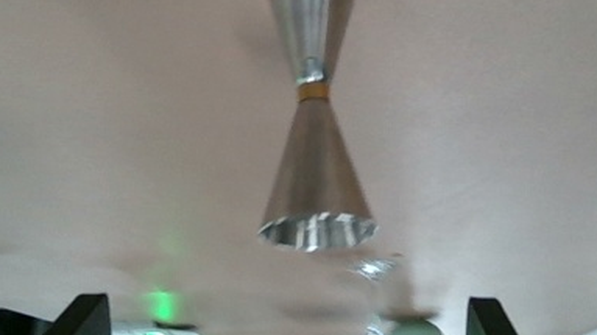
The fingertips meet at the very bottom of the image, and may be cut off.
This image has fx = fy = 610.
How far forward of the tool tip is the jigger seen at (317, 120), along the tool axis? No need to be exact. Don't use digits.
Nine centimetres
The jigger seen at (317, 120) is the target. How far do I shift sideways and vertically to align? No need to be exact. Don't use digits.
One centimetre right and five centimetres up
